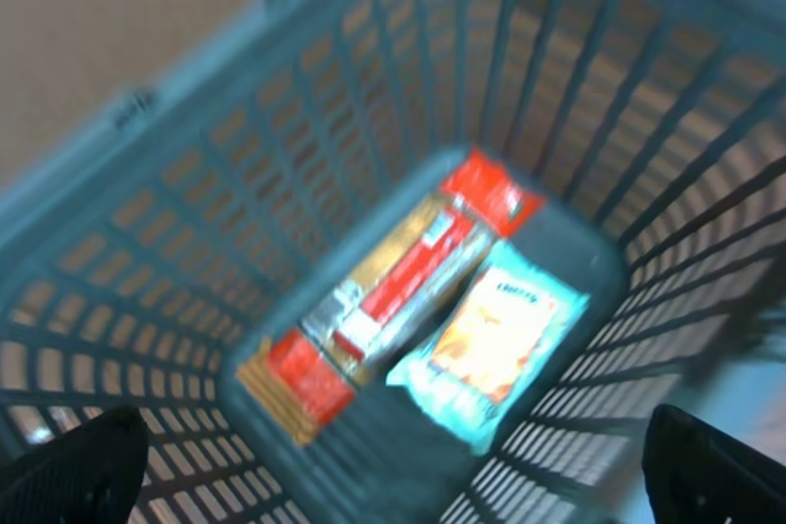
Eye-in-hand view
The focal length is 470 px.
Question: how wide is the pale blue packet, more than 4 centimeters? (yes/no)
Answer: yes

Question: What's the physical length of the pale blue packet?
Answer: 12.5 centimeters

Question: Give the depth of the pale blue packet relative to the camera.
Answer: 29.3 centimeters

